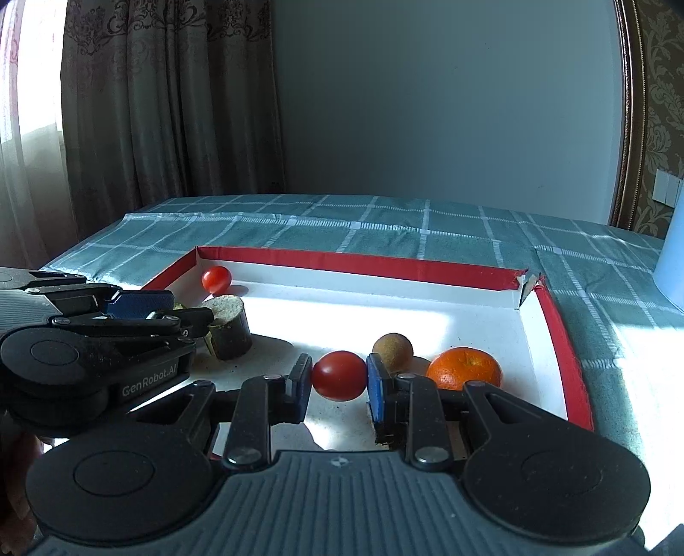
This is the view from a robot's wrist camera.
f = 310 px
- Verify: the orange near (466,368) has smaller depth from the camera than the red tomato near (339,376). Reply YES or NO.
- NO
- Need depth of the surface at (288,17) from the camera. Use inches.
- around 36.0 inches
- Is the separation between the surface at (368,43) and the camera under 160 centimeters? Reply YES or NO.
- YES
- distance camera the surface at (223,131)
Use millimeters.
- around 1019 millimeters
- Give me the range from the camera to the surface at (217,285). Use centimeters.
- around 27.5 centimeters
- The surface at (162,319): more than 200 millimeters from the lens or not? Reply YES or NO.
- NO
